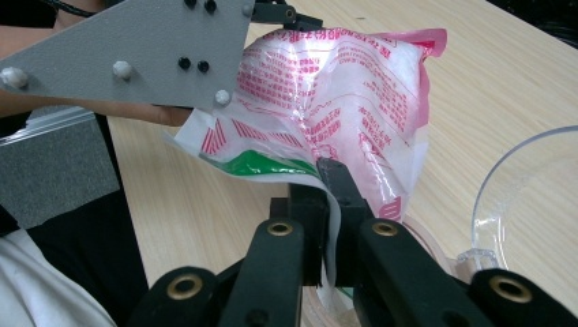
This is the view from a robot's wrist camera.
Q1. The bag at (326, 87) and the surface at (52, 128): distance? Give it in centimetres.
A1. My estimate is 138.2 centimetres.

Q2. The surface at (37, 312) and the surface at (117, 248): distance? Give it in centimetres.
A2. My estimate is 9.5 centimetres.

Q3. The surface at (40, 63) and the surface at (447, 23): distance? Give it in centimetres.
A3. My estimate is 51.4 centimetres.

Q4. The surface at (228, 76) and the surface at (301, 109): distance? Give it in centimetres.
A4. My estimate is 5.1 centimetres.

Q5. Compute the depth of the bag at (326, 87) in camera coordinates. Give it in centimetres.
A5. That's 15.6 centimetres.

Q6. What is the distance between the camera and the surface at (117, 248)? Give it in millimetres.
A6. Depth: 333 millimetres.

